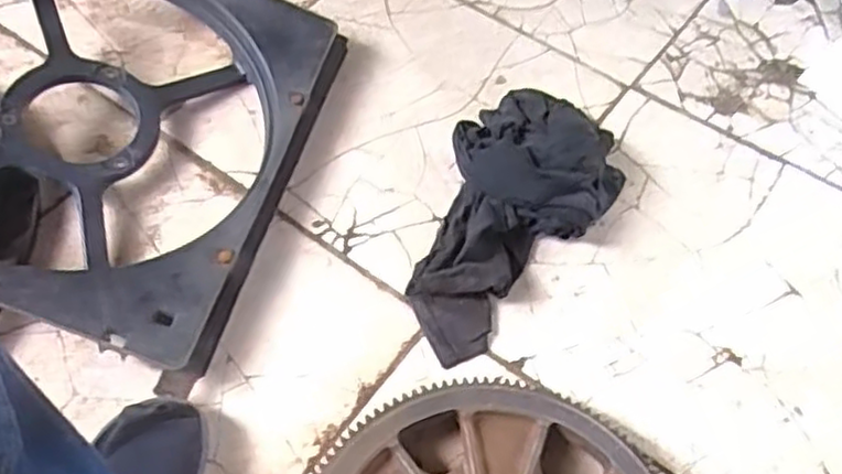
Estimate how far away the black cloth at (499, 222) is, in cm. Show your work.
Opposite edges: (610, 131), (428, 342)
Real size ≈ 29.3 cm
Size in the image = √((610 - 428)² + (342 - 131)²) = 279 px
Focal length ≈ 770 px
Distance = focal length × real size / size in the image = 770 × 29.3 / 279 = 80.9 cm
